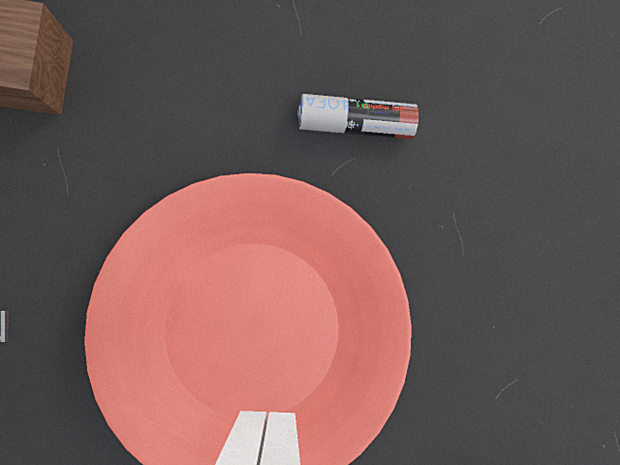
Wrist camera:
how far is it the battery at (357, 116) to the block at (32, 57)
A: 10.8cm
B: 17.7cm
B: 17.7cm
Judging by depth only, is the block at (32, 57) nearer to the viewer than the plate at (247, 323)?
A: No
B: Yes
B: Yes
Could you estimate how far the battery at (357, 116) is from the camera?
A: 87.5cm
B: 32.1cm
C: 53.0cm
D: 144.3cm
B: 32.1cm
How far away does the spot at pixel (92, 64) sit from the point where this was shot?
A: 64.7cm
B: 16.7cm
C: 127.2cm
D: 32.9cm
D: 32.9cm
